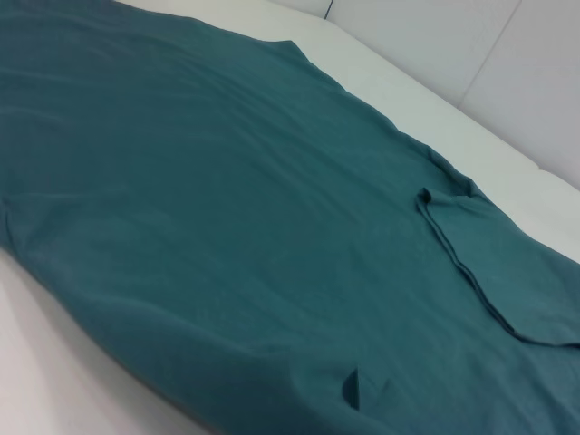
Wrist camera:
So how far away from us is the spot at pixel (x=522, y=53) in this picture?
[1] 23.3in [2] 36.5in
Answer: [2]
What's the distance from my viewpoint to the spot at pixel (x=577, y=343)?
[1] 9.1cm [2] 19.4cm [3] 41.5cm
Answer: [3]
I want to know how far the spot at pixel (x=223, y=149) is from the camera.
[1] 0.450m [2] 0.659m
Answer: [1]
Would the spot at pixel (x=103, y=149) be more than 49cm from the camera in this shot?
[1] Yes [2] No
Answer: [2]
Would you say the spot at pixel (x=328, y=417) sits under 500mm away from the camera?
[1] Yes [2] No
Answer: [1]
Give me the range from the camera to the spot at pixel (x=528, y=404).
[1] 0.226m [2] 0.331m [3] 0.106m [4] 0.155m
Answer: [2]
